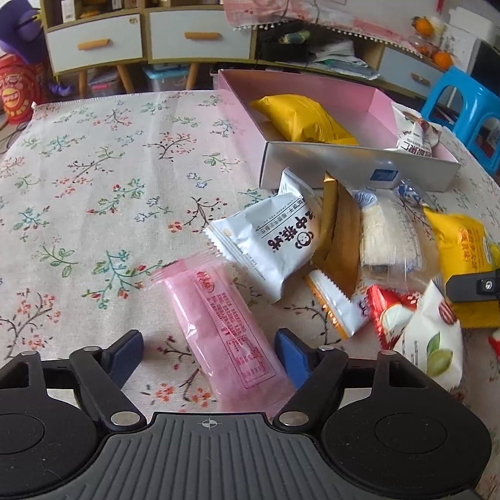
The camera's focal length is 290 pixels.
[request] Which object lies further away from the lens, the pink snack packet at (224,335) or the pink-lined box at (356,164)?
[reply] The pink-lined box
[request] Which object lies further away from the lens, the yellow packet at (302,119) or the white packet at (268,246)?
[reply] The yellow packet
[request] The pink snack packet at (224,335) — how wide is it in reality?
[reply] ~3.5cm
